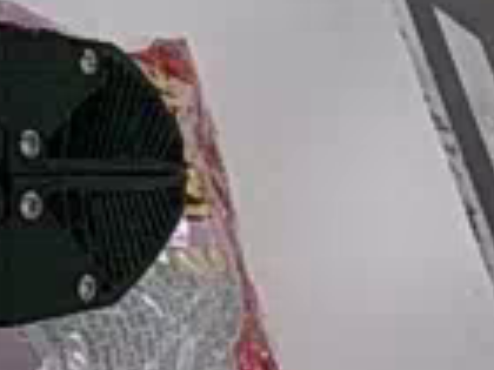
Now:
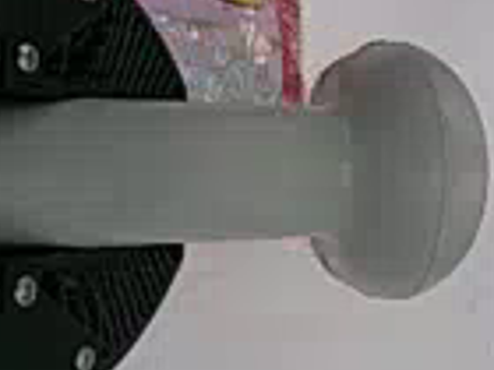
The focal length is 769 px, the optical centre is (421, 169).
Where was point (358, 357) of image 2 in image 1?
out of view
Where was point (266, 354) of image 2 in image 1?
out of view
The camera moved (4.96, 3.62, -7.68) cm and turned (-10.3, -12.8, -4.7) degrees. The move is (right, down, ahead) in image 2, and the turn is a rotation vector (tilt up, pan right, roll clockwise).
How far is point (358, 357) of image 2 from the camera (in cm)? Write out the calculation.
Same point in image 1: out of view, so can't triangulate
Estimated depth ≈ 40.2 cm
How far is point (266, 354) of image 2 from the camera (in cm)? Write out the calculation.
Same point in image 1: out of view, so can't triangulate
Estimated depth ≈ 36.1 cm
